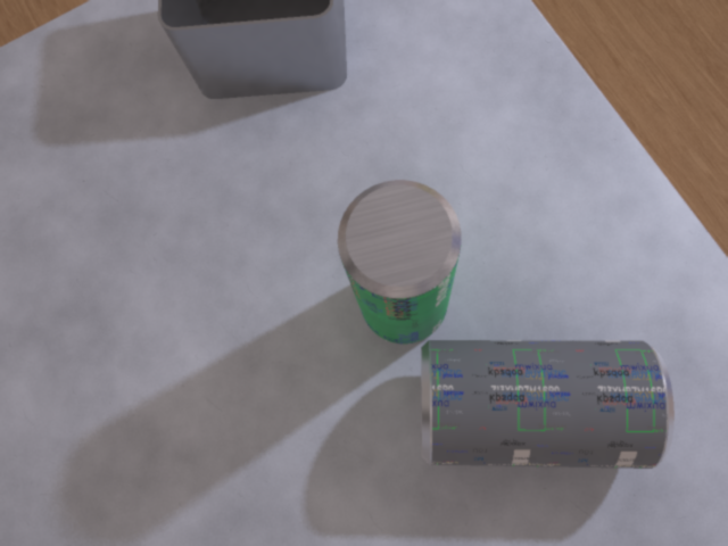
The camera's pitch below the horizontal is 75 degrees.
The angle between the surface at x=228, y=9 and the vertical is 90 degrees.
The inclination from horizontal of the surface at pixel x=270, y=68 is 90 degrees.
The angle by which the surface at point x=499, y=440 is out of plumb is 51 degrees.
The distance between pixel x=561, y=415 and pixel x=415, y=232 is 12.1 centimeters.
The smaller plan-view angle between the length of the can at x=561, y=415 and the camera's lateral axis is 1 degree.
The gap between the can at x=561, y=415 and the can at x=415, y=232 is 0.6 centimeters.
